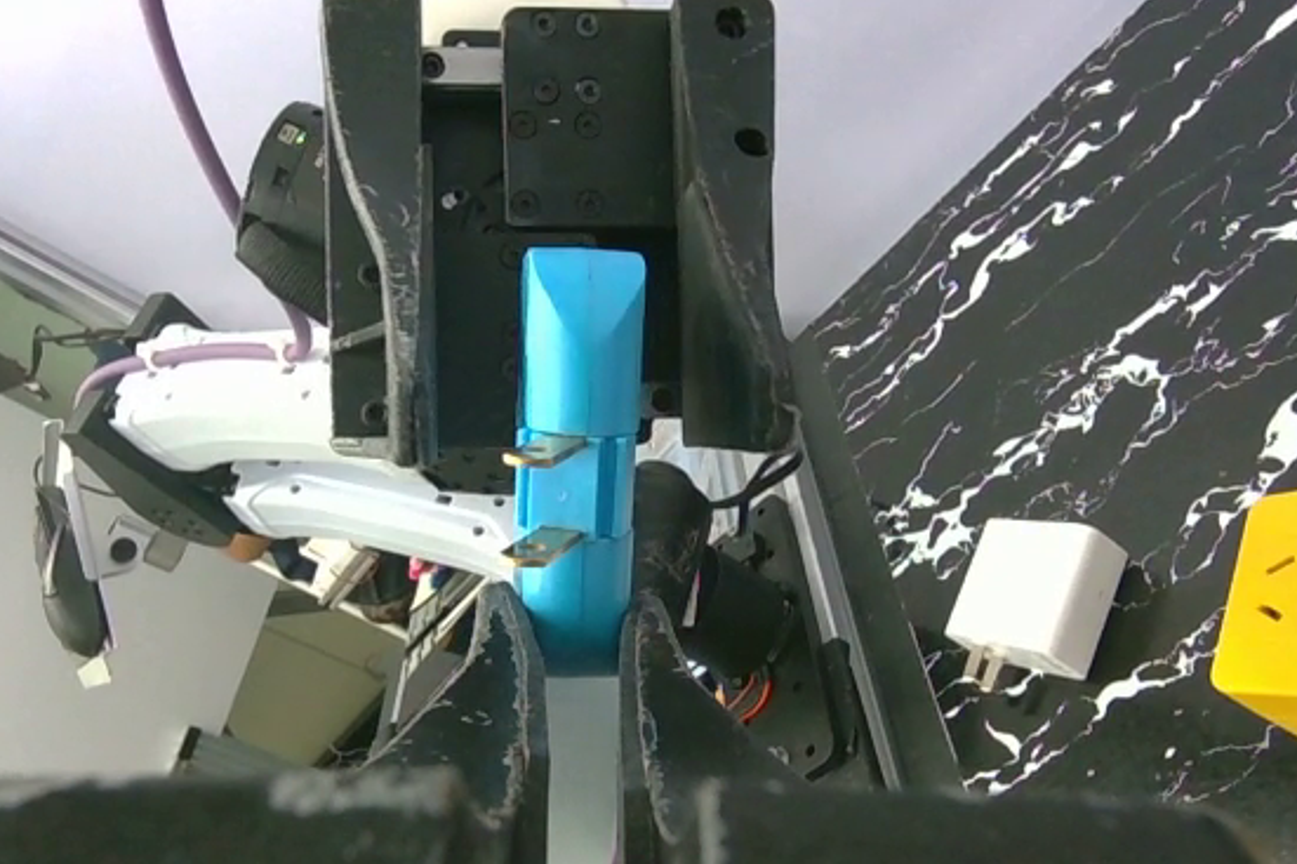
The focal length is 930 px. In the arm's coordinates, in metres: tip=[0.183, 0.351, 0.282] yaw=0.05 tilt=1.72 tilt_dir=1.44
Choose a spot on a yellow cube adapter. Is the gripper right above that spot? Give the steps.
Yellow cube adapter: at (1276, 665)
Going straight down, the gripper lands: below the picture
Gap right in the picture: about 0.056 m
Gap up in the picture: about 0.049 m
Picture right, in the arm's axes = (cos(yaw), sin(yaw)) = (cos(0.05), sin(0.05)) = (0.999, 0.050)
Picture up, in the arm's axes = (-sin(yaw), cos(yaw)) = (-0.050, 0.999)
Move = gap right * picture right + gap up * picture up = 0.056 * (0.999, 0.050) + 0.049 * (-0.050, 0.999) = (0.053, 0.052) m
New position = tip + move = (0.183, 0.351) + (0.053, 0.052) = (0.236, 0.403) m
Distance to move = sqrt(0.053^2 + 0.052^2) = 0.074 m
Lined up (within 0.02 m)? 0.074 >= 0.02, so no
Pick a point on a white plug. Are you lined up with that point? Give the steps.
White plug: at (1041, 577)
Going straight down, the gripper lands: below the picture
Gap right in the picture: about 0.001 m
Gap up in the picture: about 0.167 m
Picture right, in the arm's axes = (cos(yaw), sin(yaw)) = (cos(0.05), sin(0.05)) = (0.999, 0.050)
Picture up, in the arm's axes = (-sin(yaw), cos(yaw)) = (-0.050, 0.999)
Move = gap right * picture right + gap up * picture up = 0.001 * (0.999, 0.050) + 0.167 * (-0.050, 0.999) = (-0.007, 0.167) m
New position = tip + move = (0.183, 0.351) + (-0.007, 0.167) = (0.176, 0.518) m
Distance to move = sqrt((-0.007)^2 + 0.167^2) = 0.167 m
Lined up (within 0.02 m)? 0.167 >= 0.02, so no
